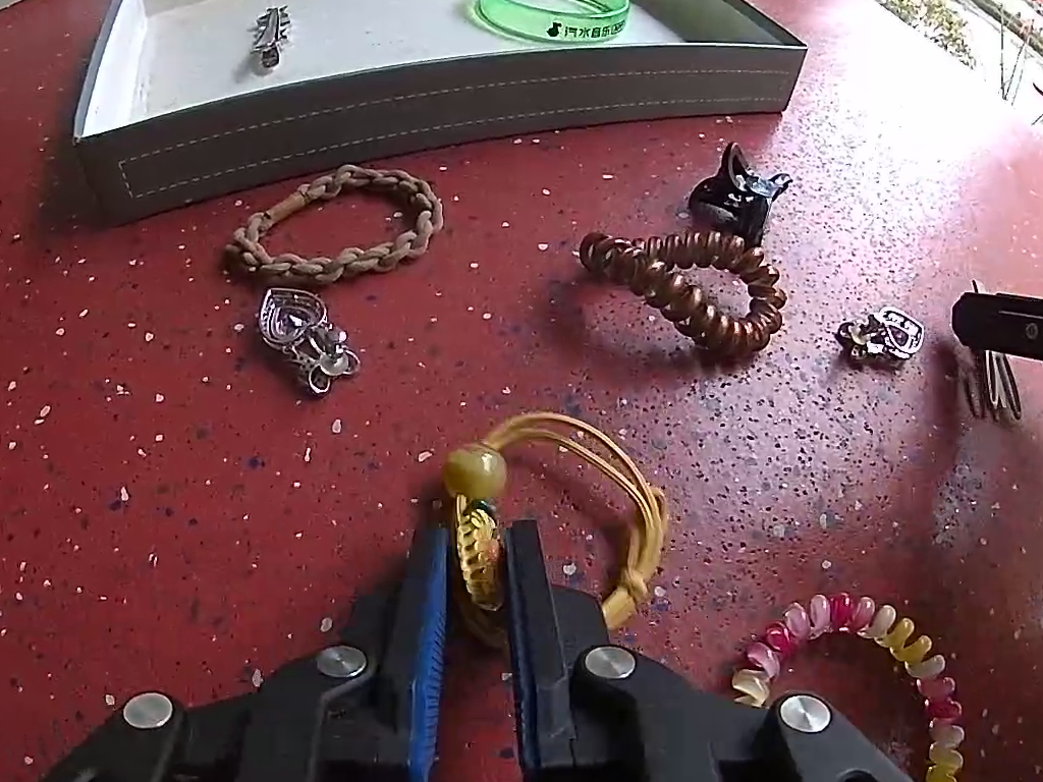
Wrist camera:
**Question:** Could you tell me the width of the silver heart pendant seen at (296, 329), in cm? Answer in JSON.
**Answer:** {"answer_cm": 1.6}

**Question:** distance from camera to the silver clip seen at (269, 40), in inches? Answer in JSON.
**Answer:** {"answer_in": 9.3}

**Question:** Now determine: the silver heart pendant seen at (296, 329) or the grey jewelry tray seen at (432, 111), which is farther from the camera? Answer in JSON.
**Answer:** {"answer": "grey jewelry tray"}

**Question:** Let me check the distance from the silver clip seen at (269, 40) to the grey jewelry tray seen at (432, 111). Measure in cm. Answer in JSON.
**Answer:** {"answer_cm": 10.4}

